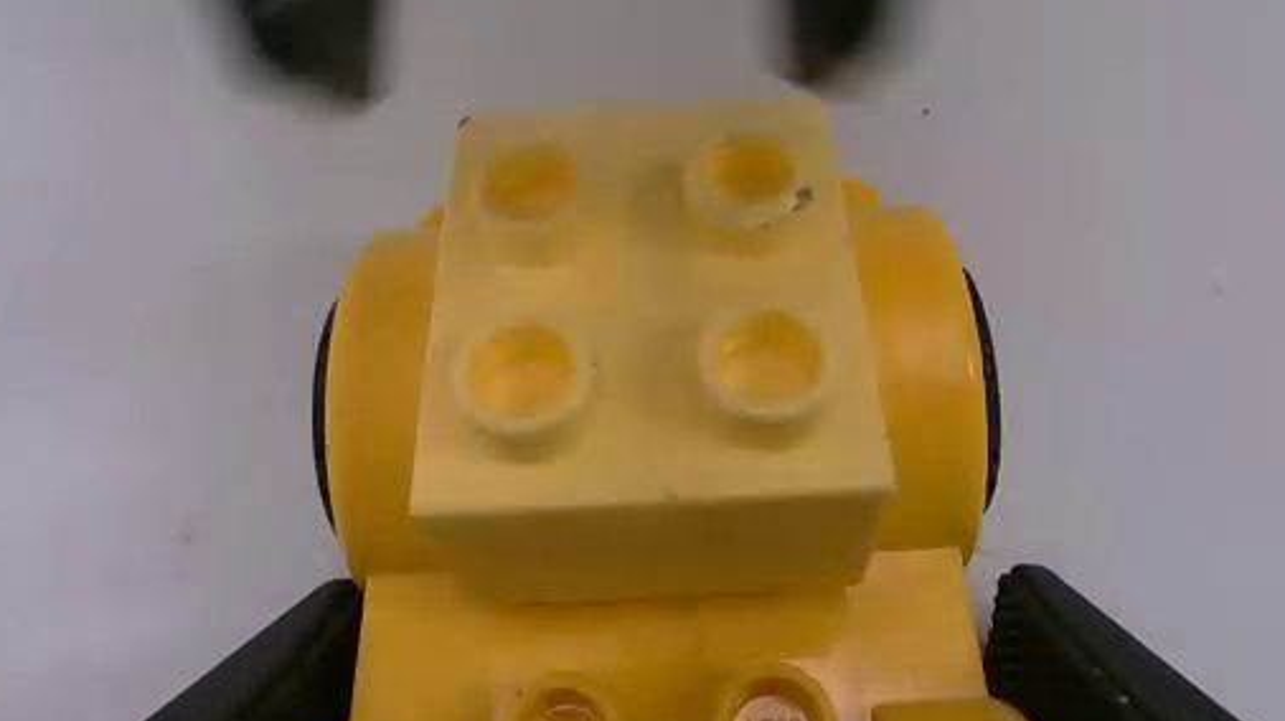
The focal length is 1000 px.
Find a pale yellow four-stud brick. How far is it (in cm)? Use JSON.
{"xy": [646, 534], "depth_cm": 6.8}
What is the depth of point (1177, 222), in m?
0.13
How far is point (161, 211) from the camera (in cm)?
12.8
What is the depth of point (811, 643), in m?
0.08
